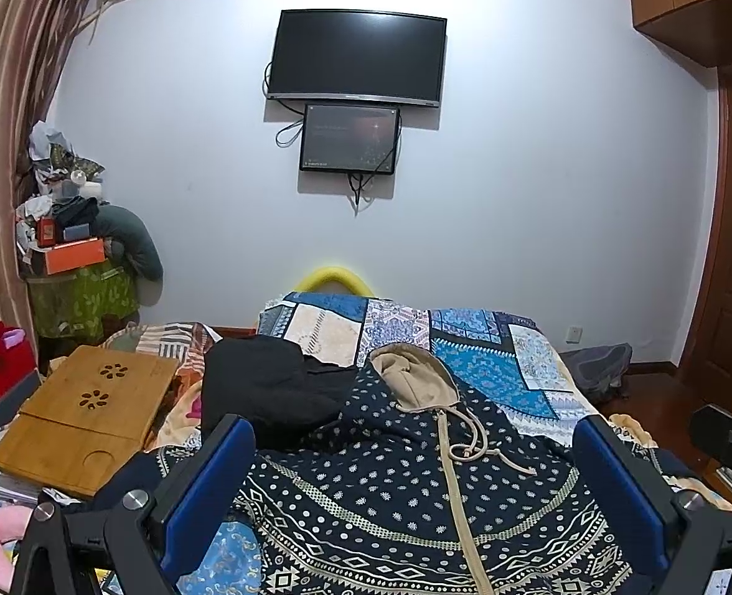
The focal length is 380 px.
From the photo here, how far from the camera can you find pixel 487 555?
1.006 feet

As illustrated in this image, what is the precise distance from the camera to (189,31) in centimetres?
136.0

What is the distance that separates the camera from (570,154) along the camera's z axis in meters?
1.539

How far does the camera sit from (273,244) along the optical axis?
1.668 metres

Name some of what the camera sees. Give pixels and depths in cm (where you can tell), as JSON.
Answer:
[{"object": "wooden lap tray", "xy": [88, 412]}, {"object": "black garment", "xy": [270, 386], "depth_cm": 58.8}, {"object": "tan-lined hood", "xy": [409, 380], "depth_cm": 64.1}, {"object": "navy hooded jacket", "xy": [412, 532], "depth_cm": 36.3}, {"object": "patchwork bedspread", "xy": [475, 345], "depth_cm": 90.5}]

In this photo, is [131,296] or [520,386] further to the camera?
[131,296]

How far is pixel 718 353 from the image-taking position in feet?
4.633

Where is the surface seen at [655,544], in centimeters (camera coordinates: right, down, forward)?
(6.2, 5.5, 5.2)

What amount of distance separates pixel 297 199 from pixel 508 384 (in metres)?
1.201

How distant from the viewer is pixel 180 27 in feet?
4.432

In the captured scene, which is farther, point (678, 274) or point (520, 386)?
point (678, 274)

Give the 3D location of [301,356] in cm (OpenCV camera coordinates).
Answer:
(-12.5, 11.1, 71.9)

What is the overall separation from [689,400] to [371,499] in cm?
214.2

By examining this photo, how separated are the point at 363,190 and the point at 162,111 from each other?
1.065 m

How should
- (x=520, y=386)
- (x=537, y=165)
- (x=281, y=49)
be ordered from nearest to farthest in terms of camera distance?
(x=520, y=386) → (x=281, y=49) → (x=537, y=165)

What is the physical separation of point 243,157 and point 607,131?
5.728ft

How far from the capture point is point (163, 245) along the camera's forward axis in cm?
165.0

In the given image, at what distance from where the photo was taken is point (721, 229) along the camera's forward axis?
56.66 inches
